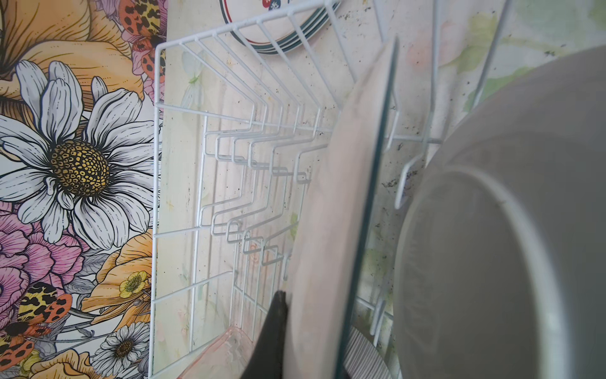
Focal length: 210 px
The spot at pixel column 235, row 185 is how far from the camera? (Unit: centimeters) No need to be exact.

34 centimeters

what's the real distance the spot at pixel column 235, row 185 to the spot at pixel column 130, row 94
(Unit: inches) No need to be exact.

12 inches

